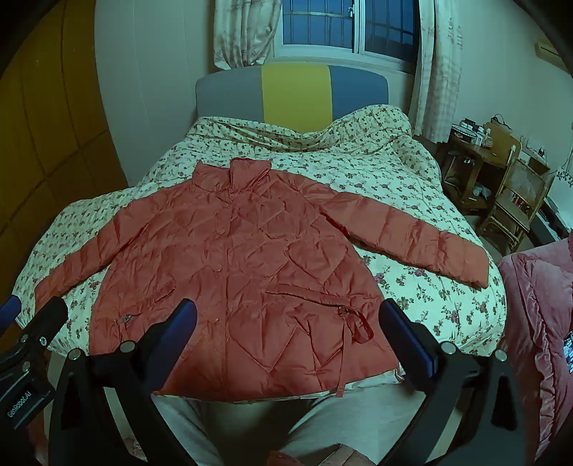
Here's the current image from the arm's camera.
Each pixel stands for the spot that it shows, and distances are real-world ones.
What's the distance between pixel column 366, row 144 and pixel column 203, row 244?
approx 108.2 cm
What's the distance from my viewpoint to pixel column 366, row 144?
The camera is 110.7 cm from pixel column 366, row 144.
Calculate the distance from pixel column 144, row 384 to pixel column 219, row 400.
approx 23.9 cm
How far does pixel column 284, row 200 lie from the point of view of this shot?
I'd estimate 50.1 cm.
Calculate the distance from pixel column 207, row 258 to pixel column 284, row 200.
Looks like 22.1 cm.
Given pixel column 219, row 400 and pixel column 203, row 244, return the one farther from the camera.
Looks like pixel column 203, row 244.
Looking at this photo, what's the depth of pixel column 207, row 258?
Looks like 37.9 cm.
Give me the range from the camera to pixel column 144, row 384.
Its depth is about 5.3 cm.
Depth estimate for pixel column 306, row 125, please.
It's roughly 109.2 cm from the lens.
